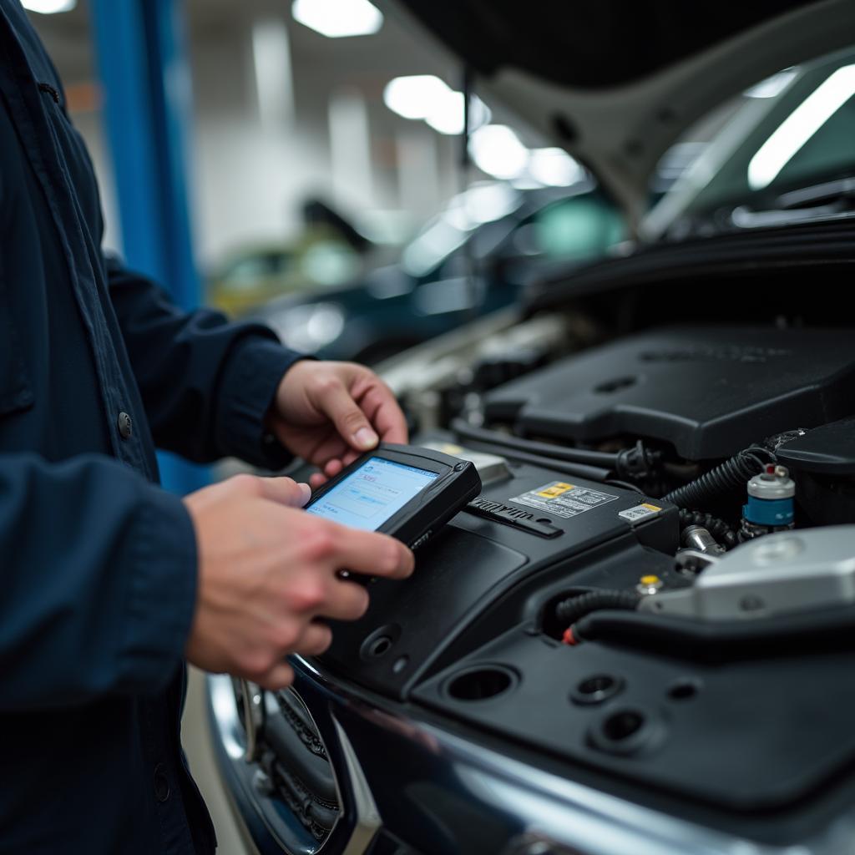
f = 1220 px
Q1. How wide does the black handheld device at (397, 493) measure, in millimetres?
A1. About 101 millimetres

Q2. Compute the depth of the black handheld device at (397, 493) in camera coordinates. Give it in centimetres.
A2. About 118.7 centimetres

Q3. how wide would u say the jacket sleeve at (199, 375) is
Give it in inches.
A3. About 7.1 inches

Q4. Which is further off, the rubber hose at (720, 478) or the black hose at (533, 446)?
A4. The black hose

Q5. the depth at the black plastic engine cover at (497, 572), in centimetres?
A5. About 110.2 centimetres

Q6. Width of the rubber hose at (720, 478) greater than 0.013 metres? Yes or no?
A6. Yes

